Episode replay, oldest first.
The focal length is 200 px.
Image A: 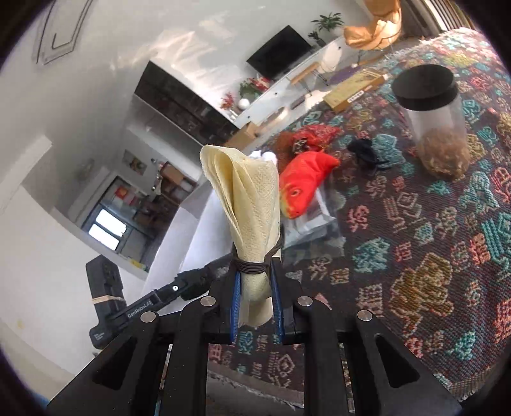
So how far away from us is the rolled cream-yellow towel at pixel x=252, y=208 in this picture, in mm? 104 mm.
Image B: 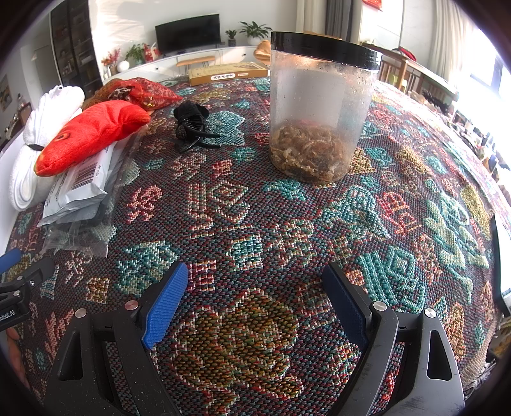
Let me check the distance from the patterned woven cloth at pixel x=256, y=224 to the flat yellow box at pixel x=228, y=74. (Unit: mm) 387 mm.
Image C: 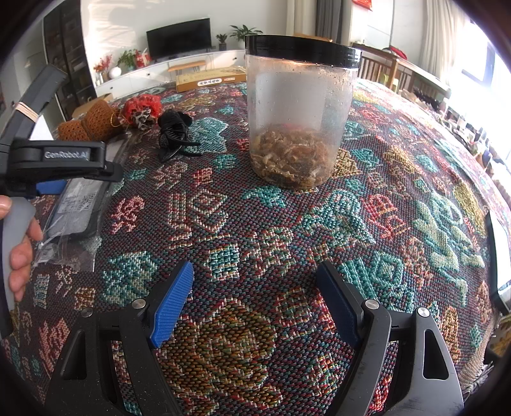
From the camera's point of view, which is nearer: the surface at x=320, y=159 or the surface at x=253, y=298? The surface at x=253, y=298.
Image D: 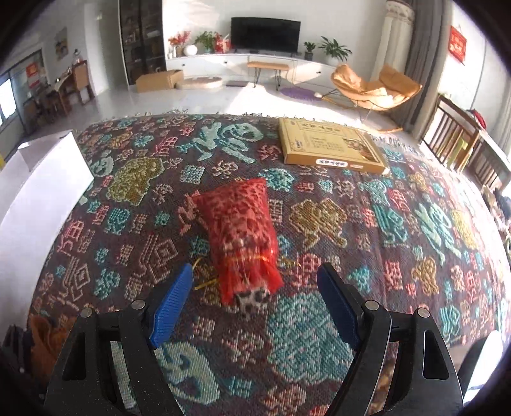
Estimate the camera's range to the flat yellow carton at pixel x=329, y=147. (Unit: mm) 287 mm.
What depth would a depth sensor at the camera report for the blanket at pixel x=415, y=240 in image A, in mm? 160 mm.
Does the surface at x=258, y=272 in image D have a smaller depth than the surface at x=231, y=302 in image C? No.
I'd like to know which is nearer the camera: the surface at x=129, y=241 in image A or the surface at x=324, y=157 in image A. The surface at x=324, y=157 in image A.
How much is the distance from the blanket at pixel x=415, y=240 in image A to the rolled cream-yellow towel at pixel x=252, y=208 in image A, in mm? 190 mm.
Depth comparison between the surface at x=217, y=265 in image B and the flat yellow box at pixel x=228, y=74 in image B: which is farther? The flat yellow box at pixel x=228, y=74 in image B.
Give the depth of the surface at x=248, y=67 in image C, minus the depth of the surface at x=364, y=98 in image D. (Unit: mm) -1113 mm.
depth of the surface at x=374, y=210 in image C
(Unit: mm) 148 mm.
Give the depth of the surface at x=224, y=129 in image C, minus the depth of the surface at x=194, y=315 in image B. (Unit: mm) 128 mm.
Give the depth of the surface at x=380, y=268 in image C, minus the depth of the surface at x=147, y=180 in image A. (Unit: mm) -4630 mm.
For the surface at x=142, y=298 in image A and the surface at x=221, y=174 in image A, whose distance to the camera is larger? The surface at x=142, y=298 in image A.
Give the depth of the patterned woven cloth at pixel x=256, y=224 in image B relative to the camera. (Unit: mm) 138 mm.
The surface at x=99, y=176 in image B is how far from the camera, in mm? 135 mm.
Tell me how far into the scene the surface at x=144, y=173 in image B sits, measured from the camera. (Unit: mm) 177 mm.
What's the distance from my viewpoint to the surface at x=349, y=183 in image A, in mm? 289 mm.
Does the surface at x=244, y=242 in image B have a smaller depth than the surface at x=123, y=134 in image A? Yes.
